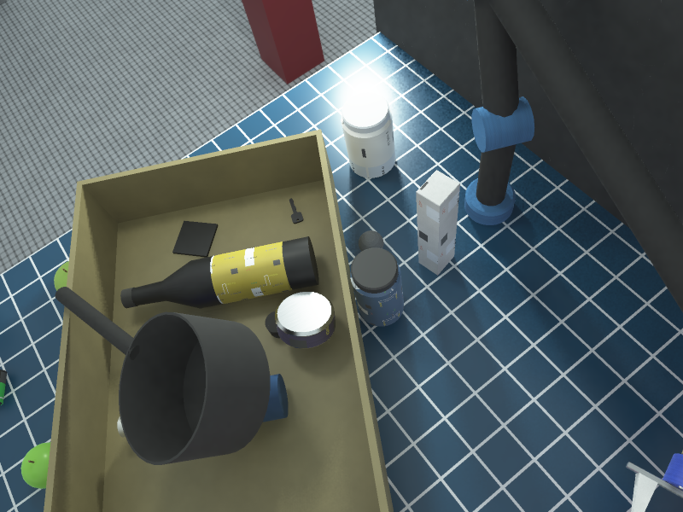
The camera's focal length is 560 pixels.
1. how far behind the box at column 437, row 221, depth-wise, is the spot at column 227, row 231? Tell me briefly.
Approximately 8.9in.
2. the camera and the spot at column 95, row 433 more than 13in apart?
yes
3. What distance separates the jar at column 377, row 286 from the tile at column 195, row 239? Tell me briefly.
Straight line: 14.8in.
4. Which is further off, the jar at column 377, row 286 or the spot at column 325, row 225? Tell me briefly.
The spot at column 325, row 225, it's more distant.
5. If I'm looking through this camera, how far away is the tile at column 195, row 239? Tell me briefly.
Looks like 37.1in.
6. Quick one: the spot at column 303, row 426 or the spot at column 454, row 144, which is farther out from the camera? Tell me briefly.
The spot at column 454, row 144, I'd say.
